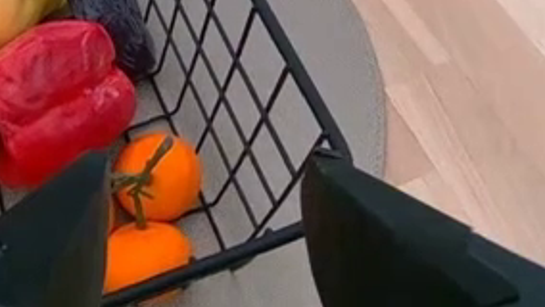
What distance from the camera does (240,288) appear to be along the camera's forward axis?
0.318 meters

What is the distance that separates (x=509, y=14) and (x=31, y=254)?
1.266 ft

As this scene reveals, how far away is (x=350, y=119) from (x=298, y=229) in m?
0.163

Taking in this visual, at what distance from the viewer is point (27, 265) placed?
63 millimetres

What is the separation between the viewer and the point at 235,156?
0.345m

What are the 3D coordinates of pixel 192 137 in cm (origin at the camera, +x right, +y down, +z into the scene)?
(-4.6, -0.9, 34.8)

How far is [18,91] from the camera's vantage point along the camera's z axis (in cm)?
26.6

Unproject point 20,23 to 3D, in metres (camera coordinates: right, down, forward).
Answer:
(-0.133, -0.068, 0.304)

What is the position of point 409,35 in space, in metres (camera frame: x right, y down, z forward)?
(0.080, -0.072, 0.388)

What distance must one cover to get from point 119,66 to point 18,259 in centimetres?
27.8

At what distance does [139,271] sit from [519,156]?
0.212 meters

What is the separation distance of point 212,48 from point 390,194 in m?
0.292

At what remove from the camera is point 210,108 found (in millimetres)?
355

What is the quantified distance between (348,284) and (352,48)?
11.82 inches

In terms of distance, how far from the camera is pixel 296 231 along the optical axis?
0.206 m

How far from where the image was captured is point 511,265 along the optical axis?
2.88 inches

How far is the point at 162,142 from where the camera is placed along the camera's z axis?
30.4 cm

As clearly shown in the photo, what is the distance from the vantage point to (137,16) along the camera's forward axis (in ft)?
1.100
